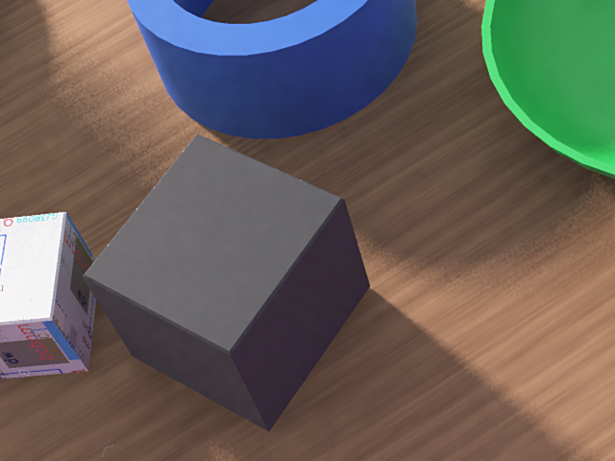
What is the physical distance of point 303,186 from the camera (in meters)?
0.417

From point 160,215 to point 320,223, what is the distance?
52 mm

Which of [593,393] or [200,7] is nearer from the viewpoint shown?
[593,393]

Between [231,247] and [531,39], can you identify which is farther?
[531,39]

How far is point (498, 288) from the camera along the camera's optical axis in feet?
1.463

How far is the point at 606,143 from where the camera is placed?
46.2cm

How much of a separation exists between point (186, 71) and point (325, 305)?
10.7cm

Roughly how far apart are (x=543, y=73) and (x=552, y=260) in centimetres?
7.3

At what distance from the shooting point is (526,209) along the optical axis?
18.15 inches

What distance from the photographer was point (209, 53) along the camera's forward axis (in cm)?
46.4

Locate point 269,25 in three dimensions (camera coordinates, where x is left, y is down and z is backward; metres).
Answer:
(0.013, -0.072, -0.466)

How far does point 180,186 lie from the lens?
426 mm

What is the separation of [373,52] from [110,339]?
0.457 feet

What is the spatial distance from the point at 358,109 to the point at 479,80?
4.6cm

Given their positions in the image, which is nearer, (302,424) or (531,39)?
(302,424)

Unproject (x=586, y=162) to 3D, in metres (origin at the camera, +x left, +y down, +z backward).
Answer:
(-0.089, -0.022, -0.427)

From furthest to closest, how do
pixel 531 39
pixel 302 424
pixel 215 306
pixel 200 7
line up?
1. pixel 200 7
2. pixel 531 39
3. pixel 302 424
4. pixel 215 306

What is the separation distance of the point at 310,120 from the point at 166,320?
4.83 inches

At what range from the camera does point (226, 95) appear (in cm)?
48.3

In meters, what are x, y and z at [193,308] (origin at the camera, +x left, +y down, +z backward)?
(0.034, 0.023, -0.400)

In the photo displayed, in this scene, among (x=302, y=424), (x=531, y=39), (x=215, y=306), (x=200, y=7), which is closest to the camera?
(x=215, y=306)

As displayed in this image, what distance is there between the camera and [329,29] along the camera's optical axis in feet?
1.508

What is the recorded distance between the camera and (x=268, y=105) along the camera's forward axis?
483 mm
